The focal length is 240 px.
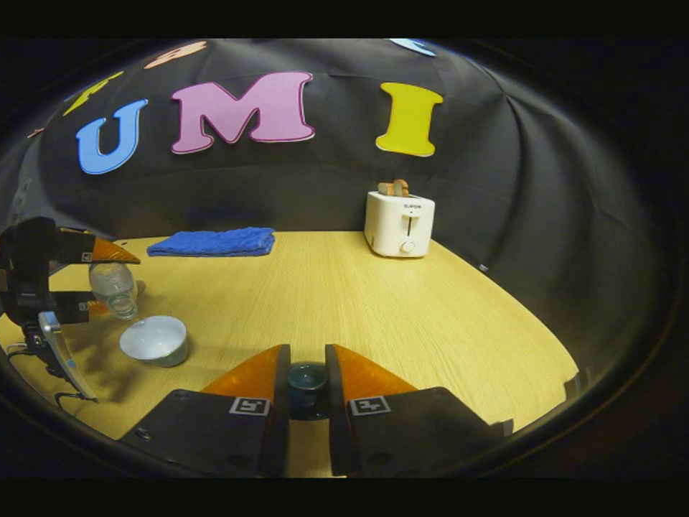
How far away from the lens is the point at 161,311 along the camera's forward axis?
28.3 centimetres

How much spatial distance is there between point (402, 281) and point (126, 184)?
2.878 ft

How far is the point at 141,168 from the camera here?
17.70 inches

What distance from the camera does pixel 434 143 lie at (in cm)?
58.0

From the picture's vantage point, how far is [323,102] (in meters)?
0.477

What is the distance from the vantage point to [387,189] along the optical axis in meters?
0.557

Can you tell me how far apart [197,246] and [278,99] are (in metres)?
0.514

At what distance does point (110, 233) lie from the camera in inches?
20.96

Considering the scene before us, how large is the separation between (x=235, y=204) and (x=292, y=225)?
0.636 ft

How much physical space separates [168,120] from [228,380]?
748mm

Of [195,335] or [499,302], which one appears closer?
[195,335]

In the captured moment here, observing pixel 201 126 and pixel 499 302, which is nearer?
pixel 499 302

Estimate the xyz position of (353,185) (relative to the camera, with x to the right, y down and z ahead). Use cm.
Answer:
(3.2, -24.4, 65.2)

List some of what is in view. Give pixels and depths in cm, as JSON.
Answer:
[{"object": "teacup lid", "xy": [306, 379], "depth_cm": 10.3}]

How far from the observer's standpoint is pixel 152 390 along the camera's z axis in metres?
0.142

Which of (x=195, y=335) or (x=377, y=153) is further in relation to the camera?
(x=377, y=153)

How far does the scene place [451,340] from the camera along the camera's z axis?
0.276 metres

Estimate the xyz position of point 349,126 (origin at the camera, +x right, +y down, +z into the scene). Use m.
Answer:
(0.031, -0.406, 0.533)
